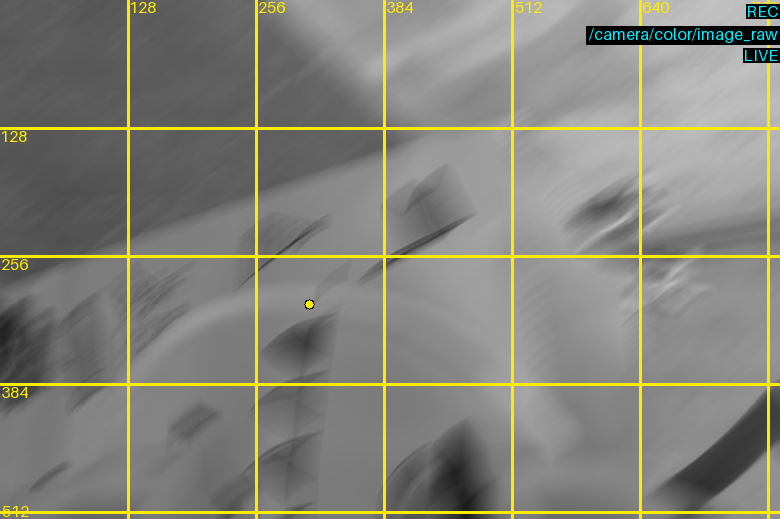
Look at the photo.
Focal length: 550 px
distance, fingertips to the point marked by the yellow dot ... 4 centimeters
